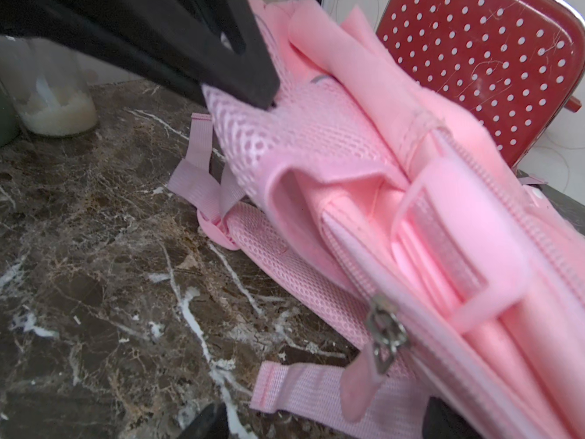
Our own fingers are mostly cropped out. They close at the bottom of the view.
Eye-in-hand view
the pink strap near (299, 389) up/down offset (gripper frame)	6.6cm down
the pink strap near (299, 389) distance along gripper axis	6.5cm
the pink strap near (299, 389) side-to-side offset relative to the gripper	1.8cm left
